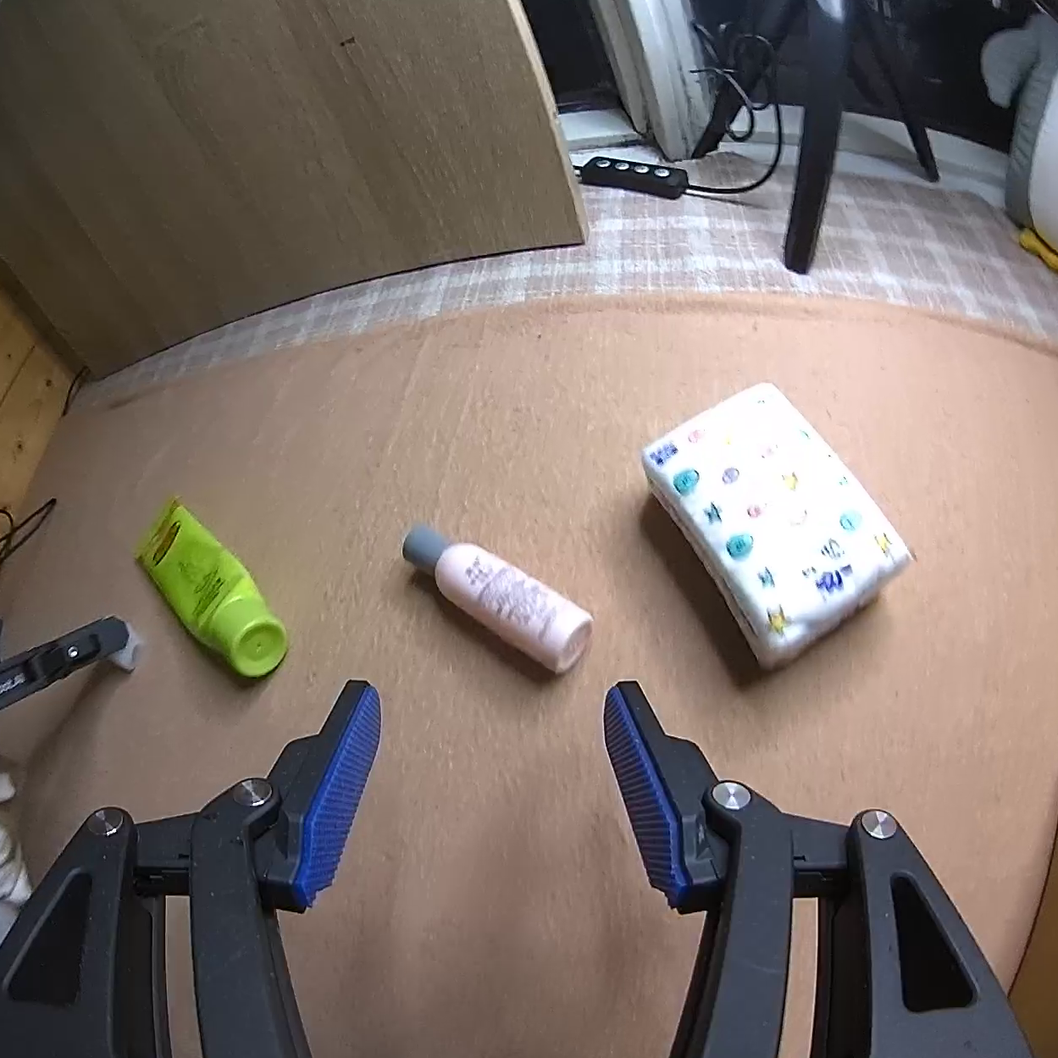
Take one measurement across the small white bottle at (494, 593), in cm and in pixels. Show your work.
Physical size ≈ 2.0 cm
Endpoints: (477, 620), (513, 566)
Size in pixels = sqrt((513 - 477)^2 + (620 - 566)^2) = 65 px
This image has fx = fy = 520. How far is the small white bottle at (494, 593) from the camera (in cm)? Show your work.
Distance = focal length * physical size / size in pixels = 520 * 2.0 / 65 = 16.0 cm
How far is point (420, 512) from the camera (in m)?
0.207
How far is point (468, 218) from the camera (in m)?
0.242
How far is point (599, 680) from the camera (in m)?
0.158
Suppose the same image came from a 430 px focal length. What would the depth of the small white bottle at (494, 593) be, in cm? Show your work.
Distance = focal length * physical size / size in pixels = 430 * 2.0 / 65 = 13.2 cm
